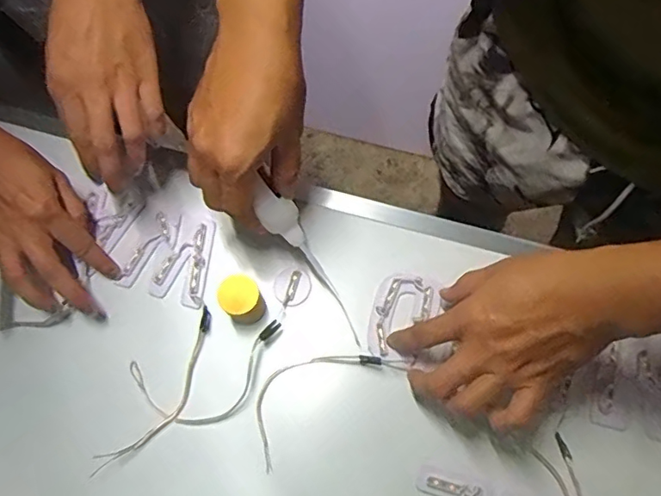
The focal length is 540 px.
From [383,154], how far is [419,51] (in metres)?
0.27

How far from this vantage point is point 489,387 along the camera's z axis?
380 mm

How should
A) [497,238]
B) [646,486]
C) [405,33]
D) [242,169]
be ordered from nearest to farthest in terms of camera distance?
[242,169] < [646,486] < [497,238] < [405,33]

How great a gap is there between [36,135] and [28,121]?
0.01 m

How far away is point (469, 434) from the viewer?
43.3 cm

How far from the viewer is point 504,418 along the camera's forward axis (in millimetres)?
385

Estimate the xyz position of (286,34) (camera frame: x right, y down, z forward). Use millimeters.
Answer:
(-28, -137, 346)

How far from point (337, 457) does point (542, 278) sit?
0.29 m

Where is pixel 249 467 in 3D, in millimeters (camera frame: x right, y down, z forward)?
(-83, 223, 548)

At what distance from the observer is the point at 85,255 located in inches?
18.12

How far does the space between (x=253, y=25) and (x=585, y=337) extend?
29.8cm

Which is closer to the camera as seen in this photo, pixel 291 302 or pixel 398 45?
pixel 291 302

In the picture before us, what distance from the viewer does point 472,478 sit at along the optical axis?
16.48 inches

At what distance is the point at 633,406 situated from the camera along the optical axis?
1.430ft

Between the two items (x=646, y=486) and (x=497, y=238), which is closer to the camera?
(x=646, y=486)

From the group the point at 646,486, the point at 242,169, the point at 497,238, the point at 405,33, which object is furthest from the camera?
the point at 405,33

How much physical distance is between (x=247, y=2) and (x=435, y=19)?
3.574 feet

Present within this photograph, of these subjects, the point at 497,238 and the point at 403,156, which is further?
the point at 403,156

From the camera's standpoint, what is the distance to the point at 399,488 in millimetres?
505

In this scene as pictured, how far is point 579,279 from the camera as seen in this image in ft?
1.15

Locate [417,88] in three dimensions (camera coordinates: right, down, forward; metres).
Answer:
(0.226, -0.414, 1.396)

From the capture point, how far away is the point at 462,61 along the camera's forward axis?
554 mm

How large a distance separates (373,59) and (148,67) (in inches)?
39.43
